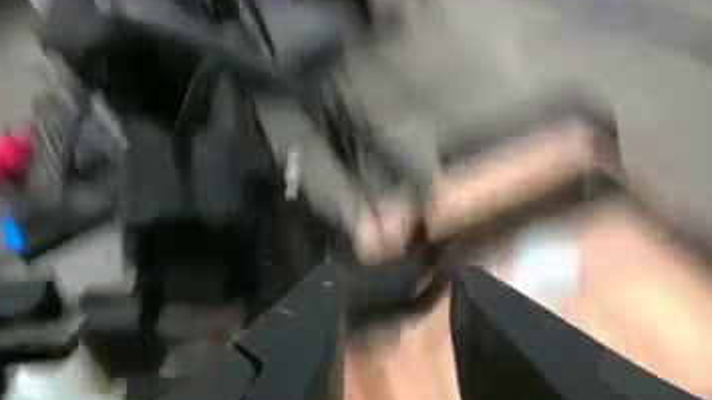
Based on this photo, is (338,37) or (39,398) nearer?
(39,398)

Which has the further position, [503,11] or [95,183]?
[503,11]

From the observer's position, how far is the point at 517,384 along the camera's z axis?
0.247 feet

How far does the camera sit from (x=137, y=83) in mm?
298

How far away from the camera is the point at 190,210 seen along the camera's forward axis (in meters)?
0.281

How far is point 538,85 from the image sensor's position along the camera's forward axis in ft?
9.492

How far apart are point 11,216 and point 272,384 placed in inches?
44.94

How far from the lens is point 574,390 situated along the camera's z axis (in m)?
0.065

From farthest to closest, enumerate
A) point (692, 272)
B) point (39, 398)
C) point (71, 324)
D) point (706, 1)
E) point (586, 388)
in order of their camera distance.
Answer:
point (706, 1) → point (692, 272) → point (39, 398) → point (71, 324) → point (586, 388)

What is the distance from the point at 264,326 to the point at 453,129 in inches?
110.35

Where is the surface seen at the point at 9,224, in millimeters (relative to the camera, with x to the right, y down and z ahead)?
(-570, 39, 1047)

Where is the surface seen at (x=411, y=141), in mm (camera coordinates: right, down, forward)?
(238, -258, 2856)

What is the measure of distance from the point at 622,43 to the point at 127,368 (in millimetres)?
3085

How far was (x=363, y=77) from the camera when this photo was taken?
11.695ft

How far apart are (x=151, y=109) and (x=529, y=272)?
48.3cm

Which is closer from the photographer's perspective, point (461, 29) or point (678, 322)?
point (678, 322)

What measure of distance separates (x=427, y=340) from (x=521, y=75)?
2.541m

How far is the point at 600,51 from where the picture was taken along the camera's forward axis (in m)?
2.979

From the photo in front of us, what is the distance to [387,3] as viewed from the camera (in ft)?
14.411

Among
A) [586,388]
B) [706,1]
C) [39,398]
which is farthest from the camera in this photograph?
[706,1]

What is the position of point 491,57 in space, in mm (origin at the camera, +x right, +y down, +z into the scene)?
(678, -720, 3274)

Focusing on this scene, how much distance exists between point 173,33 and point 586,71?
2831mm

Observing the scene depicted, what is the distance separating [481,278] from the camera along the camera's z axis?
0.098 meters
